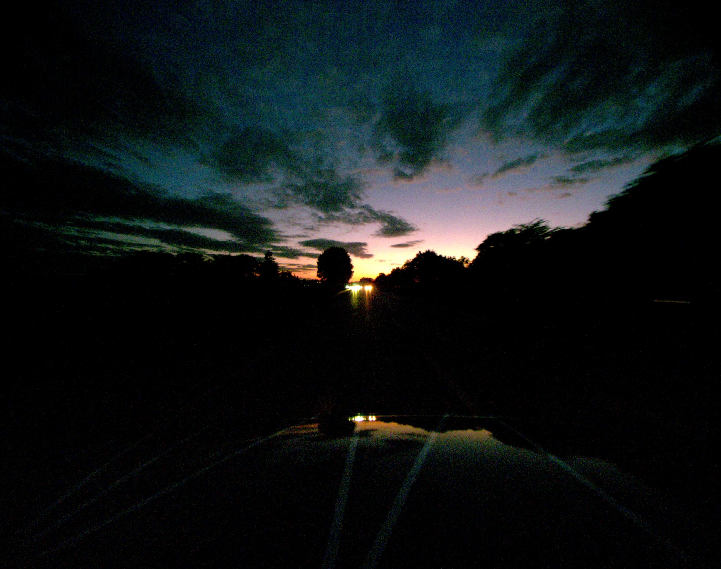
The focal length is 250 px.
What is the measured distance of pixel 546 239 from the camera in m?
31.7

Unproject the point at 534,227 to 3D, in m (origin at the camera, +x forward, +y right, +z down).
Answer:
(29.33, 19.95, -6.92)

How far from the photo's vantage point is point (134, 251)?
6116cm

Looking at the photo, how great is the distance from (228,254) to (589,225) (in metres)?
76.4

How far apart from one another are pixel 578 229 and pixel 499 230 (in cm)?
1540

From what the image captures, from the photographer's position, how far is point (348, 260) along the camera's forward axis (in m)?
71.1

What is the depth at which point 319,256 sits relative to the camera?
67.7 m

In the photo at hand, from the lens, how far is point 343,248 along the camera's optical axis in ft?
232

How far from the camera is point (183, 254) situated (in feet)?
212

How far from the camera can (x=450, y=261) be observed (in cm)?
5838

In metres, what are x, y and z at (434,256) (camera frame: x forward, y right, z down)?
(73.28, 20.84, -8.90)

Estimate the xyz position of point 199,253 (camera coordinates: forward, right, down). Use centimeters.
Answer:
(6807, -4381, -904)

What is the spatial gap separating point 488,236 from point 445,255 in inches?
900

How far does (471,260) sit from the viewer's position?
7987cm

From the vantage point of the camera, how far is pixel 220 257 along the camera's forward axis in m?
68.2
